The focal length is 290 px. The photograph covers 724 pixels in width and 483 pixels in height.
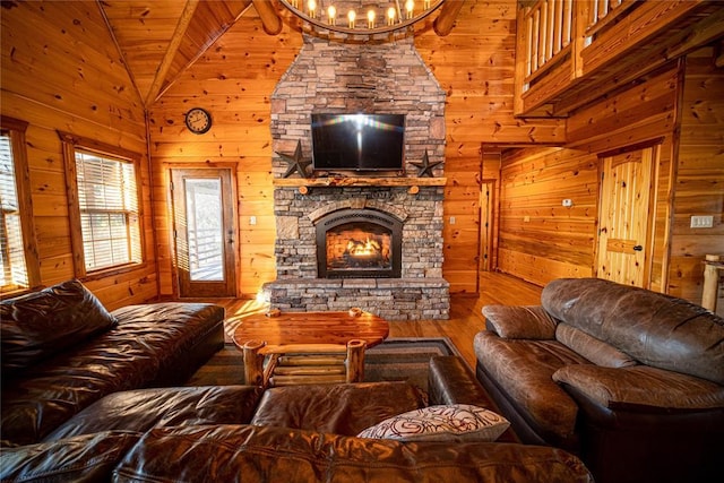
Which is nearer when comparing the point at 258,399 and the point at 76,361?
the point at 258,399

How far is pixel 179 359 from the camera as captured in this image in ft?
6.93

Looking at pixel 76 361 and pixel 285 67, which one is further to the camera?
pixel 285 67

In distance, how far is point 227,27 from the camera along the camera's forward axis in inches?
158

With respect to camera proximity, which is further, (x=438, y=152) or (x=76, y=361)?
(x=438, y=152)

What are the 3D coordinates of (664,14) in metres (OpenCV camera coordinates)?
(2.33, -1.75, 2.27)

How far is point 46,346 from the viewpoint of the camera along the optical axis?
5.55 feet

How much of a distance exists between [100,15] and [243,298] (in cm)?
384

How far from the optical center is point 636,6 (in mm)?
2531

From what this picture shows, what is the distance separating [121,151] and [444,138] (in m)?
4.23

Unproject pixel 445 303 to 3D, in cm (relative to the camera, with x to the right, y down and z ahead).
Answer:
(106, 79, 374)

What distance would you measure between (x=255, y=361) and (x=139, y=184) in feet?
11.8

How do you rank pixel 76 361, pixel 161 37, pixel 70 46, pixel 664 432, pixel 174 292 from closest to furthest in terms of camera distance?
pixel 664 432 < pixel 76 361 < pixel 70 46 < pixel 161 37 < pixel 174 292

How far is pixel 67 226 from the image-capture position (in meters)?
3.12

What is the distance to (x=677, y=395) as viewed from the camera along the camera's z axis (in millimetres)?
1190

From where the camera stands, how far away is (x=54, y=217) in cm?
298

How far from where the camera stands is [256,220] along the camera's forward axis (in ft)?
14.4

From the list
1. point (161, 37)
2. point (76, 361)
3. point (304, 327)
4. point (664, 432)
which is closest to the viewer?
point (664, 432)

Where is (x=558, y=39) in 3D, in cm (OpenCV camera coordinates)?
(227, -234, 341)

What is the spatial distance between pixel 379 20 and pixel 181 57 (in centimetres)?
266

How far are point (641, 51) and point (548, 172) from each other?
256cm

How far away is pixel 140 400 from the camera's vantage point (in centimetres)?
135

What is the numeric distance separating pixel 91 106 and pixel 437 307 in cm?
473
